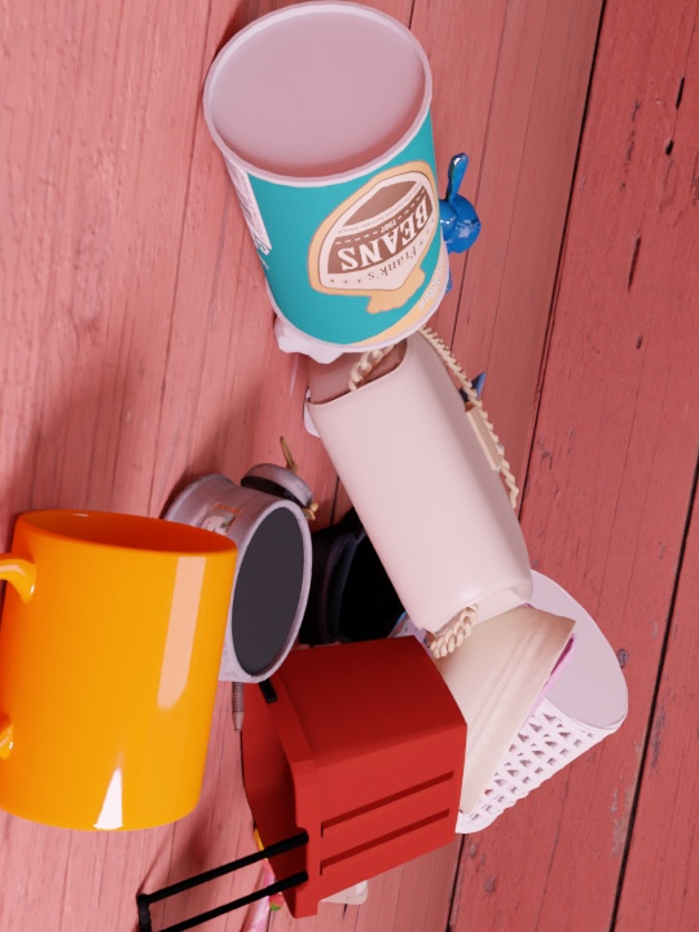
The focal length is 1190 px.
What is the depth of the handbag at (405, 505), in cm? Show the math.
Endpoints: (327, 376), (464, 640)
Physical size ≈ 19.5 cm
Size in the image = √((464 − 327)² + (640 − 376)²) = 297 px
Distance = focal length × physical size ÷ size in the image = 1190 × 19.5 ÷ 297 = 78.1 cm
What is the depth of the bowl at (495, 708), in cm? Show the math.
Endpoints: (565, 617), (458, 811)
Physical size ≈ 15.3 cm
Size in the image = √((565 − 458)² + (811 − 617)²) = 222 px
Distance = focal length × physical size ÷ size in the image = 1190 × 15.3 ÷ 222 = 82.0 cm
